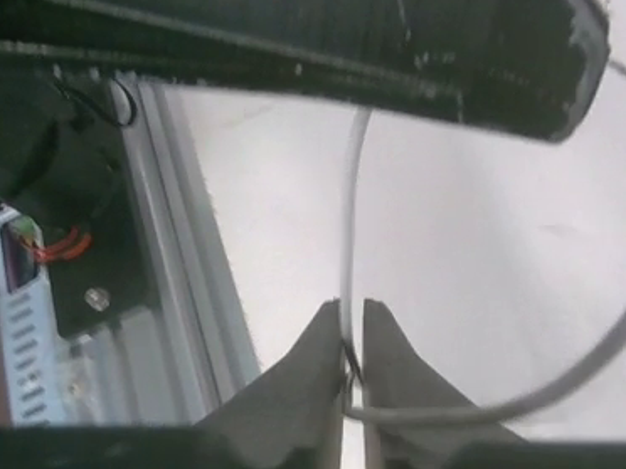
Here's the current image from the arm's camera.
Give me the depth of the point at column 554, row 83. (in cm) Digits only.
7.1
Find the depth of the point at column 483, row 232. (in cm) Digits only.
35.8
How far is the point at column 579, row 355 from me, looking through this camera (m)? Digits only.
0.316
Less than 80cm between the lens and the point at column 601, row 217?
yep
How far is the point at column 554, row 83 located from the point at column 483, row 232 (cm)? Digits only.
29.5
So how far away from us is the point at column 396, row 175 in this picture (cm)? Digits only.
39.0
